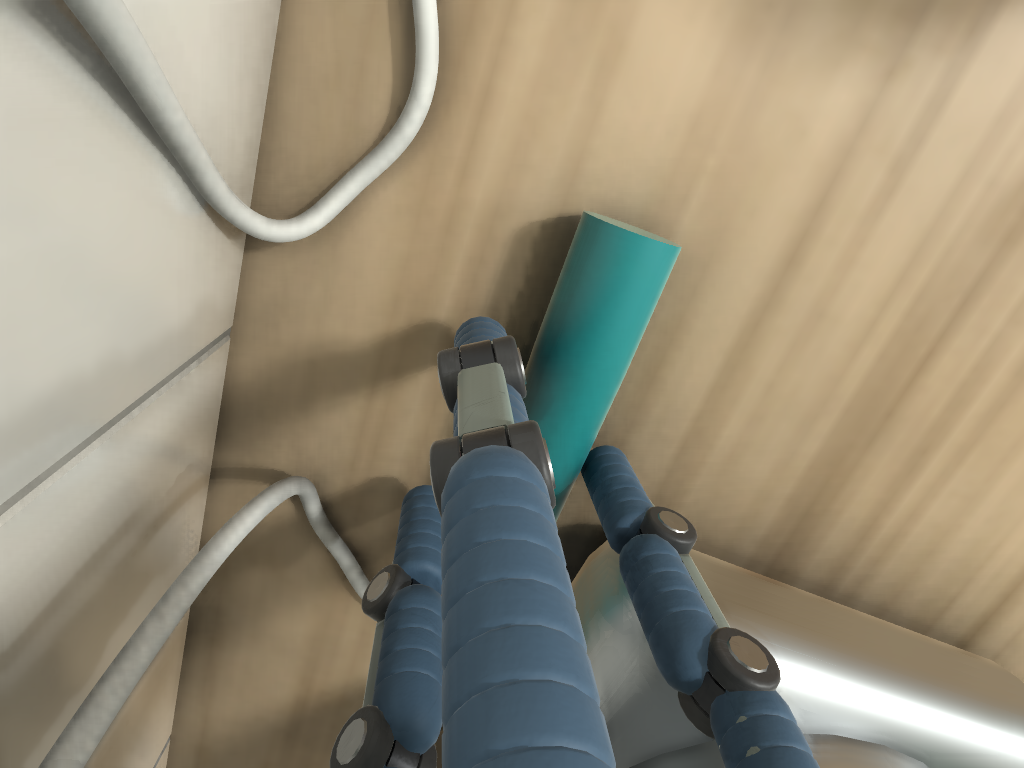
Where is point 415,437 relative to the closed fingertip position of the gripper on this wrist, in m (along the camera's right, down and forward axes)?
(-0.032, -0.005, 0.027)

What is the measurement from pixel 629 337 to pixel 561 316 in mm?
20

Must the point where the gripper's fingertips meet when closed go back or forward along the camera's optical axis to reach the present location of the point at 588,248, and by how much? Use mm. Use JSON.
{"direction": "back", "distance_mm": 21}

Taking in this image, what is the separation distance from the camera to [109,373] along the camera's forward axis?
11.7 cm

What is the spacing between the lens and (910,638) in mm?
215

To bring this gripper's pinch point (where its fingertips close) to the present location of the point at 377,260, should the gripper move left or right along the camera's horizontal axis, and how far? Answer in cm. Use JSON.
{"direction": "left", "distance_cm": 4.0}

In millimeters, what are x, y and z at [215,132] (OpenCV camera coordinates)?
(-68, -57, 132)

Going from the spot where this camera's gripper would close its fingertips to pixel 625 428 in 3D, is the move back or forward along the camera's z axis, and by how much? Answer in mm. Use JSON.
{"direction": "forward", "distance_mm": 28}

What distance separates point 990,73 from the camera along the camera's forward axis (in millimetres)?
160

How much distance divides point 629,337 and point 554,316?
0.071 feet

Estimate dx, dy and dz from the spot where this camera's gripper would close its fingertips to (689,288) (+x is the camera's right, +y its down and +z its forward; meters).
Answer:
(0.057, -0.054, 0.008)

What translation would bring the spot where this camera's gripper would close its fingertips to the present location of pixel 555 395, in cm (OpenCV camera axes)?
(1.4, -2.0, -1.0)

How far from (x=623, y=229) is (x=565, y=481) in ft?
0.253

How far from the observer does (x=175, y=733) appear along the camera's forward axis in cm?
26.1

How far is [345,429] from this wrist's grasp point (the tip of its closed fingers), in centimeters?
6.2

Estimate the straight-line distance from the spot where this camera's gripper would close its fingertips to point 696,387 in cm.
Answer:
7.1

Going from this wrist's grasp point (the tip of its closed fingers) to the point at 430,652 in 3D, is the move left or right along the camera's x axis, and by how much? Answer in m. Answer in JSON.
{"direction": "left", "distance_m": 0.018}

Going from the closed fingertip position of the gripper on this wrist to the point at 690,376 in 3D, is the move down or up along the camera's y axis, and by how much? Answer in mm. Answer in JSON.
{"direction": "up", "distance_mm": 26}

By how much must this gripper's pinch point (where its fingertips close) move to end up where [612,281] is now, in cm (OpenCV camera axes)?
(2.8, -5.0, -2.3)

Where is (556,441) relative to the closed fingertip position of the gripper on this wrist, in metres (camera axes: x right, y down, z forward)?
(0.014, -0.007, -0.005)
